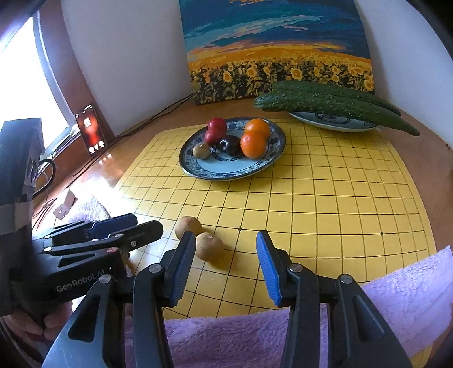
the orange near (254, 143) - width:
3.1 centimeters
sensor-to-patterned plate near (220, 166) distance:
21.8 centimeters
closest between the phone and the sunflower painting:
The sunflower painting
